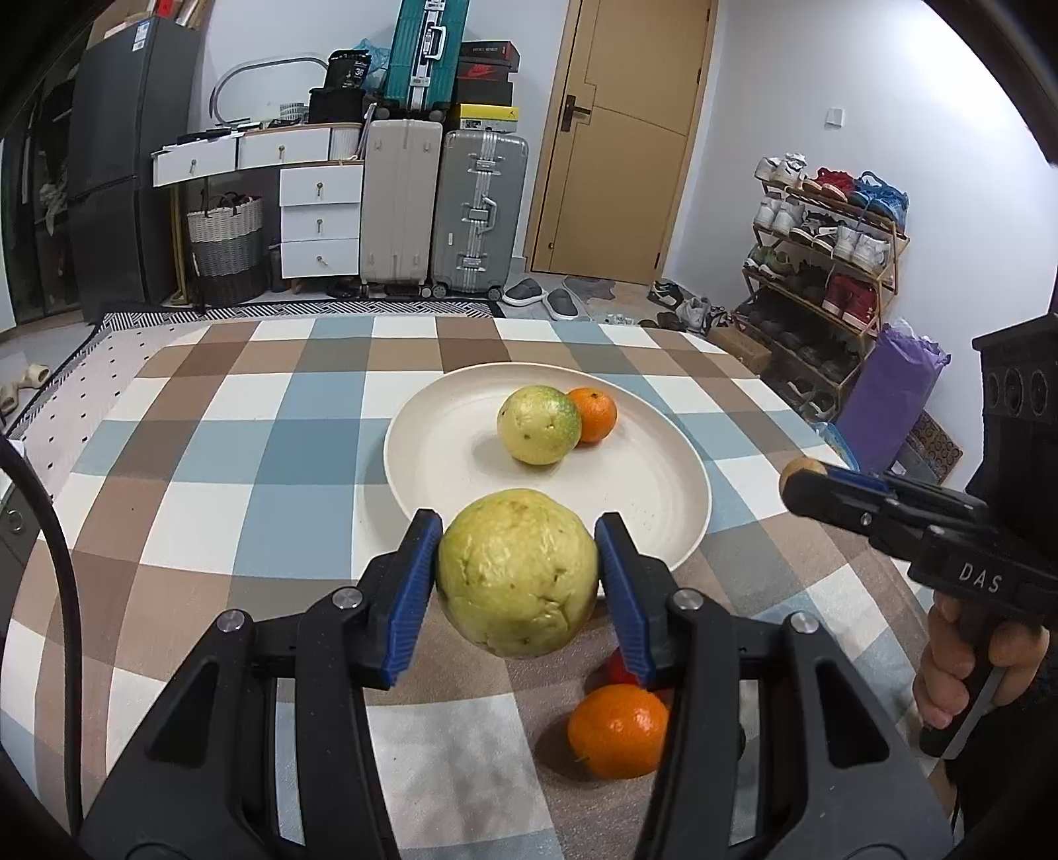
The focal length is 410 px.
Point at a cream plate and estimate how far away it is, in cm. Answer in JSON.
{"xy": [446, 458], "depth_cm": 24.8}
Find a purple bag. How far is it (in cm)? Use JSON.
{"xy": [861, 422], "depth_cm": 102.3}
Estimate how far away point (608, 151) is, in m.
1.88
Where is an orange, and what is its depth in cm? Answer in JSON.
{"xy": [596, 407], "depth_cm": 26.6}
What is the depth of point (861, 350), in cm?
106.5
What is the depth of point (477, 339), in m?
0.40
